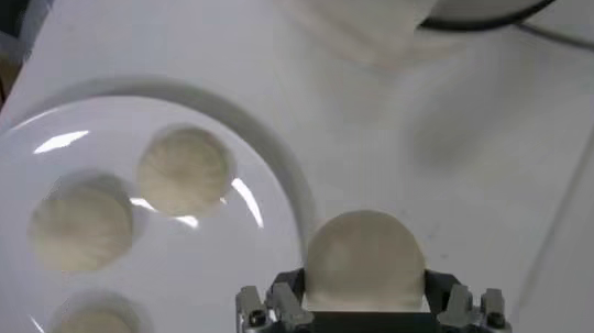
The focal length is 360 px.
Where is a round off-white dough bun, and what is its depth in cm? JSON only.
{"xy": [183, 167], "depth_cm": 34.3}
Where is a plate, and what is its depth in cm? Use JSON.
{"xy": [195, 257], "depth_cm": 38.0}
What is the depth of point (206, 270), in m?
0.383
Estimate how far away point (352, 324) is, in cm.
15.5
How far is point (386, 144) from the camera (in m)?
0.412
